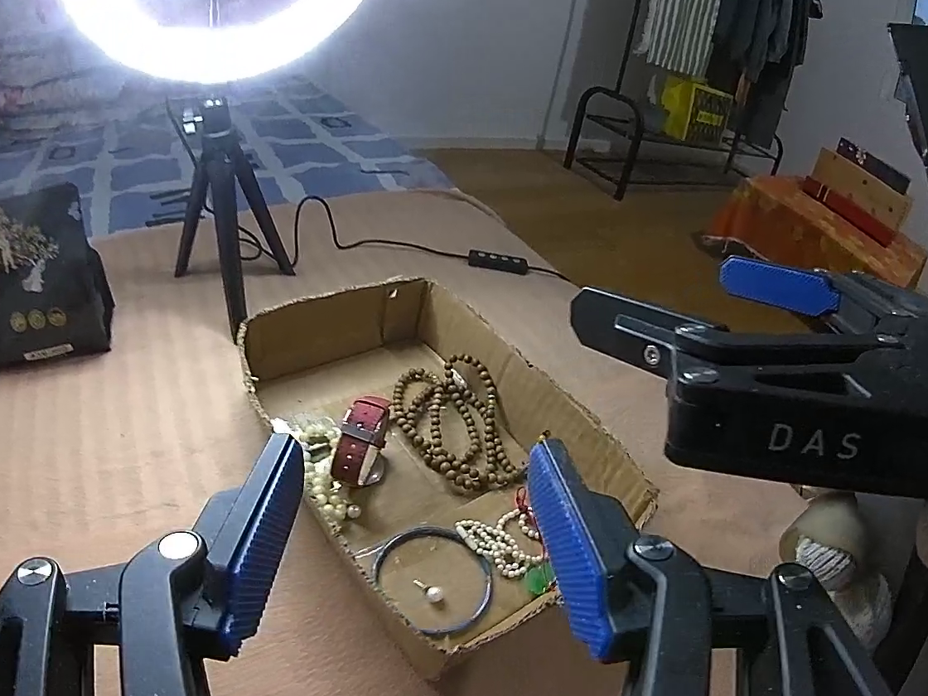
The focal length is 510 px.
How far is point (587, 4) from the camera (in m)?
1.811
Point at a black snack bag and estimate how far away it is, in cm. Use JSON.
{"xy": [2, 282], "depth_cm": 31.4}
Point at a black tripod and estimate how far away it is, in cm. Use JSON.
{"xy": [224, 162], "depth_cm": 38.5}
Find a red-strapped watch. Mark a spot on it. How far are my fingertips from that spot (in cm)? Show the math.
Where the fingertips would meet: at (410, 450), depth ≈ 13.1 cm
Red-strapped watch: at (357, 461), depth ≈ 27.9 cm
Ahead = object depth - fingertip depth = 27.9 - 13.1 = 14.8 cm
Right of the fingertips ≈ -3.0 cm
Down from the fingertips ≈ 4.7 cm
Total distance = √(ahead² + right² + down²) = √(14.8² + (-3.0)² + 4.7²) = 15.8 cm
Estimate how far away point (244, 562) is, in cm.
7.6
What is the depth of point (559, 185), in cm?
181.8
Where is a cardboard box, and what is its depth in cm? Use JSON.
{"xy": [311, 353], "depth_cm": 38.7}
